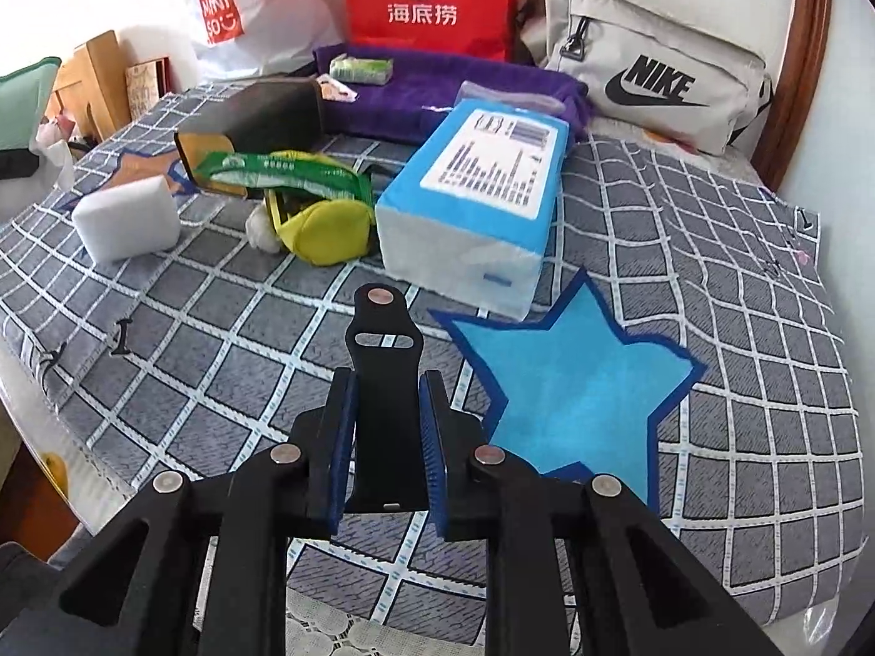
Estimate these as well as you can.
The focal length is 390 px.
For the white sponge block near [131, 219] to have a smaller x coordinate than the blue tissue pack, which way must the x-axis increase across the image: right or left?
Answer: right
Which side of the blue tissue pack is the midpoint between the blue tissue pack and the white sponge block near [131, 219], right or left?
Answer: left
